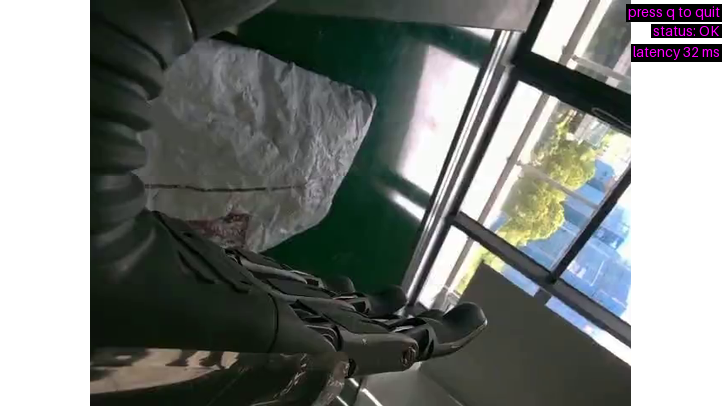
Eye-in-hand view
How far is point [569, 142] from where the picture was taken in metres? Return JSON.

{"result_m": 2.55}

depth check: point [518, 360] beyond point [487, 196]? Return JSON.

{"result": false}

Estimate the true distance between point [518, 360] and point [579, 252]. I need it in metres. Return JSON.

{"result_m": 0.97}

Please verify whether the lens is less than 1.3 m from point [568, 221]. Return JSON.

{"result": false}

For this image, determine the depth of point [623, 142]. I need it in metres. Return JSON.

{"result_m": 2.31}

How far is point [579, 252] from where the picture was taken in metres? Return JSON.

{"result_m": 2.73}

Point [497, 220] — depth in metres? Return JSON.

{"result_m": 3.14}

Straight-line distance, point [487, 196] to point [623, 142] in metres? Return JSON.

{"result_m": 1.12}

